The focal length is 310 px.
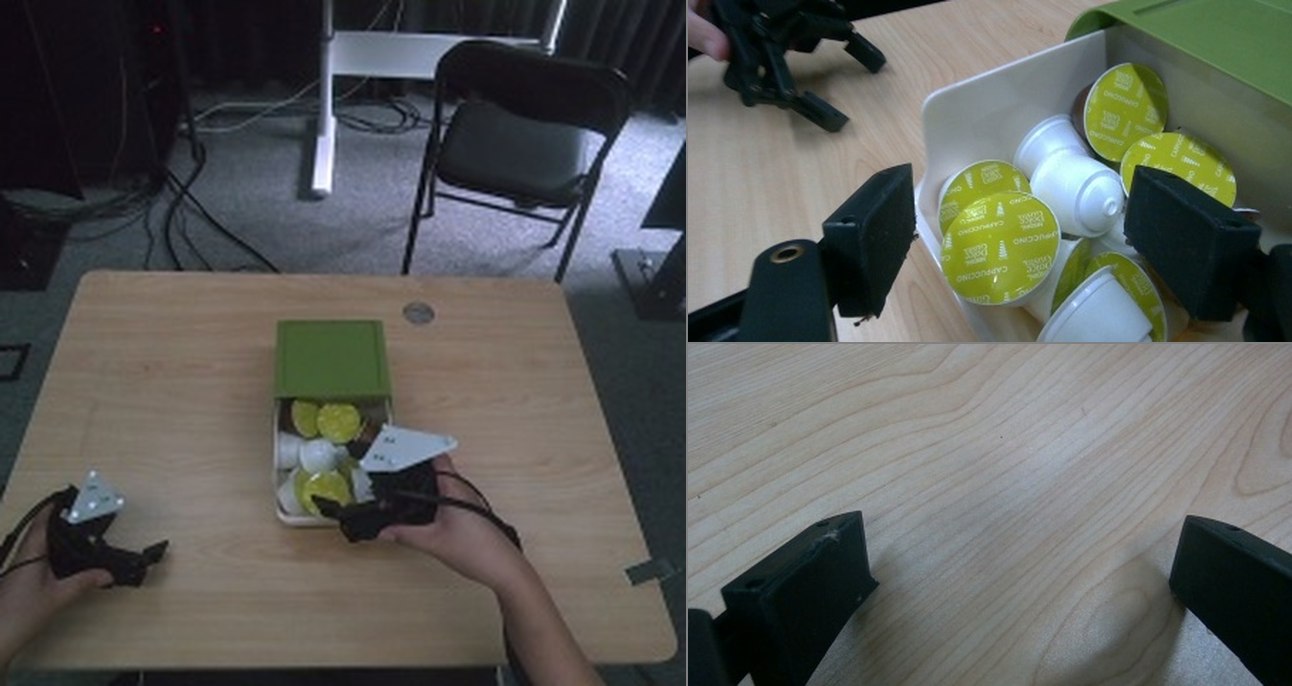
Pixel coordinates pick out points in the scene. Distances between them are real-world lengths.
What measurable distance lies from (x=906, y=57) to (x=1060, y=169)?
0.274m

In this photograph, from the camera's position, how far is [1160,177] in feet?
0.289

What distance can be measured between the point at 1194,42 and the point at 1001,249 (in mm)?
130

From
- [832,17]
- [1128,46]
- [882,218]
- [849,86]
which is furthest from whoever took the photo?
[849,86]

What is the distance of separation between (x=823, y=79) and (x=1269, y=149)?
0.370 meters

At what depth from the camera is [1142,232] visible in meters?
0.091

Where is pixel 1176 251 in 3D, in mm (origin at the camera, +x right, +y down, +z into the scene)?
(47, 20, 77)

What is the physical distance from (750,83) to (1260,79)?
1.000ft

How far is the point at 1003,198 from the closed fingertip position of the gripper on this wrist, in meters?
0.035

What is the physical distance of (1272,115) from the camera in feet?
0.431

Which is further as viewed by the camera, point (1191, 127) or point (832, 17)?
point (832, 17)

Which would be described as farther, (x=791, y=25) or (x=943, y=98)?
(x=791, y=25)

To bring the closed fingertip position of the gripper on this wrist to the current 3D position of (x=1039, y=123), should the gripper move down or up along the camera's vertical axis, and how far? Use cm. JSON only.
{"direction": "up", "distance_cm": 3.5}

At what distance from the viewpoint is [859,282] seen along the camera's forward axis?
0.220 feet

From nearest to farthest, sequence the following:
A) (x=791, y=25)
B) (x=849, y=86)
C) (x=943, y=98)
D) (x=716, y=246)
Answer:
(x=943, y=98), (x=716, y=246), (x=791, y=25), (x=849, y=86)

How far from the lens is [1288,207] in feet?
0.461

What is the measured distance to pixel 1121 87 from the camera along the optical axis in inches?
6.44

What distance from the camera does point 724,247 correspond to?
20.5cm

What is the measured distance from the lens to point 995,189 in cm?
15.7

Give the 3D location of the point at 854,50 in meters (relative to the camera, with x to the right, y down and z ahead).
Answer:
(-0.142, -0.126, 0.323)

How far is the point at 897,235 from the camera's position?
0.082 meters

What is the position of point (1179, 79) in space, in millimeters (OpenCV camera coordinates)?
(100, -48, 162)

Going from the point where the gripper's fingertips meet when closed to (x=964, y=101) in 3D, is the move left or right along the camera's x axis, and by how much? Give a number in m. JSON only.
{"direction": "left", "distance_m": 0.020}

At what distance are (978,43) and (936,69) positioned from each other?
0.245 ft

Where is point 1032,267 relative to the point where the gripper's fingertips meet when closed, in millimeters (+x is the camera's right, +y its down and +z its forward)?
(8, 31, 7)

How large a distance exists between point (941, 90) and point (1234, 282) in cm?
11.7

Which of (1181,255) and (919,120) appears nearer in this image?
(1181,255)
